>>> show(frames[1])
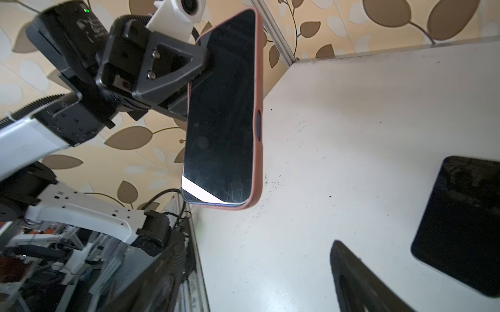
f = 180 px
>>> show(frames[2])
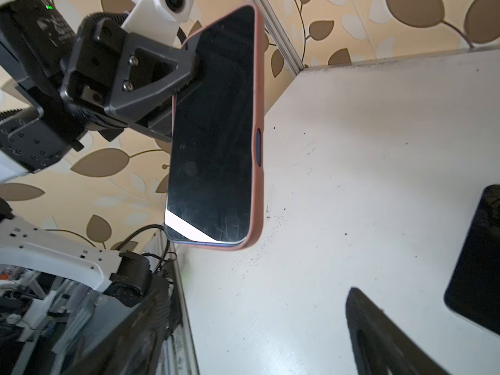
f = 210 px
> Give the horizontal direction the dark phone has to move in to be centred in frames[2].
left
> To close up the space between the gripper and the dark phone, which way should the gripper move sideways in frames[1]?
right
